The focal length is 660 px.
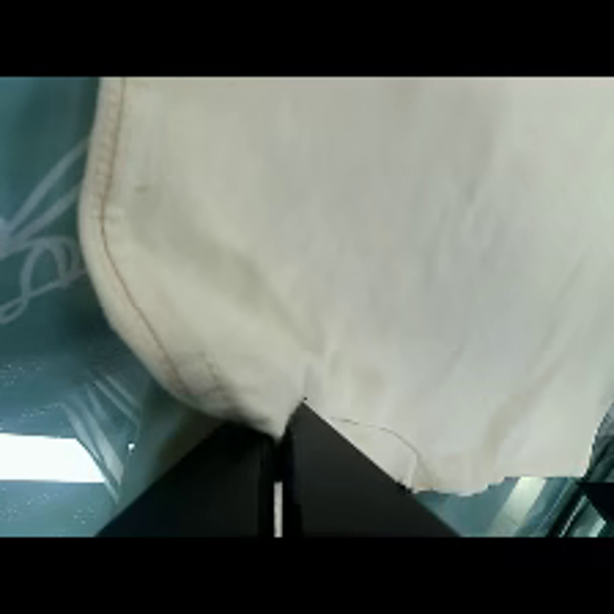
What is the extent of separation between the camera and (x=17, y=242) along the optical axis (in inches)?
4.62

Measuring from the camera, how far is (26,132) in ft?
0.363

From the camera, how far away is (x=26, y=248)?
0.389 feet
